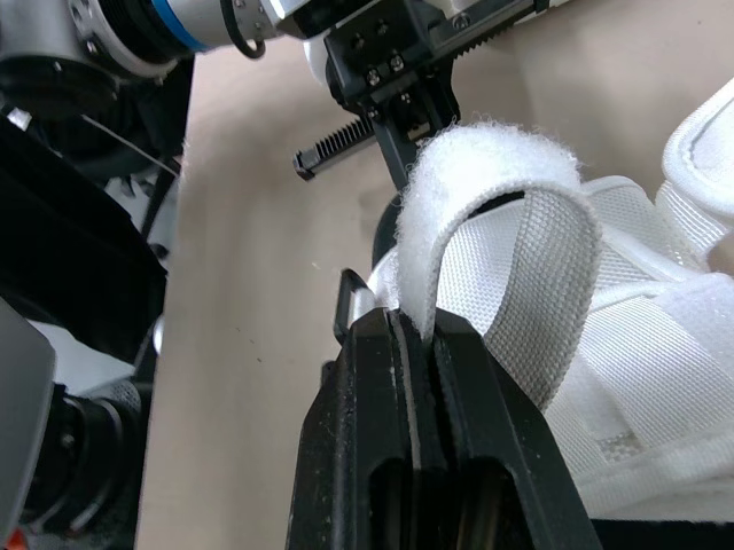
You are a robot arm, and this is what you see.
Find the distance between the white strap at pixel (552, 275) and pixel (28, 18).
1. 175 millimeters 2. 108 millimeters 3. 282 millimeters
3. 282 millimeters

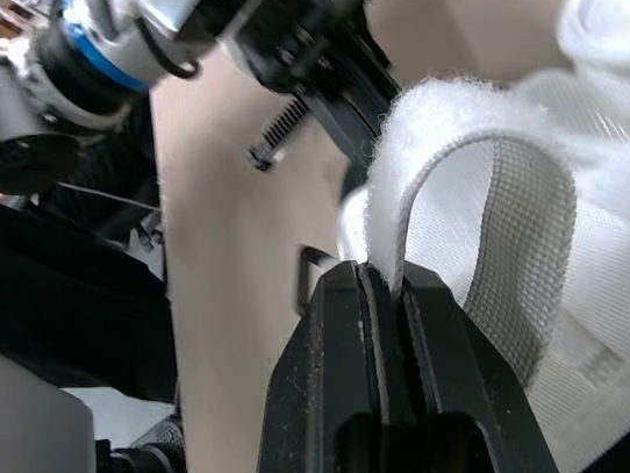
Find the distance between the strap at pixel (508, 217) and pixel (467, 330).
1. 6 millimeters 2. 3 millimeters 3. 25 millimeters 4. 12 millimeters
3. 25 millimeters

